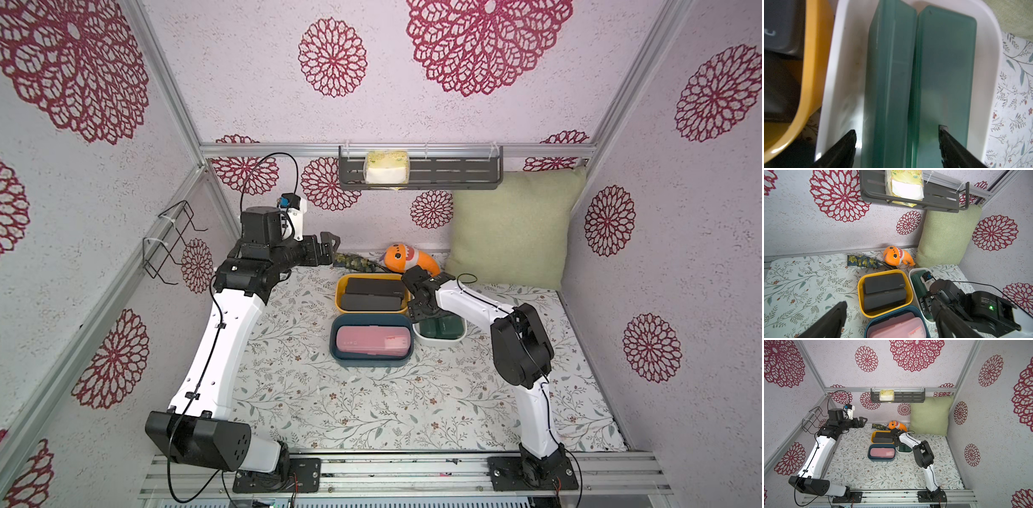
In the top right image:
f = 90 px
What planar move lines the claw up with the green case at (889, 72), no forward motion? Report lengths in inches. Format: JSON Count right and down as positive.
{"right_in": -0.3, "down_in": -2.4}

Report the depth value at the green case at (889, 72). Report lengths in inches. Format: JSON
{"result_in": 2.8}

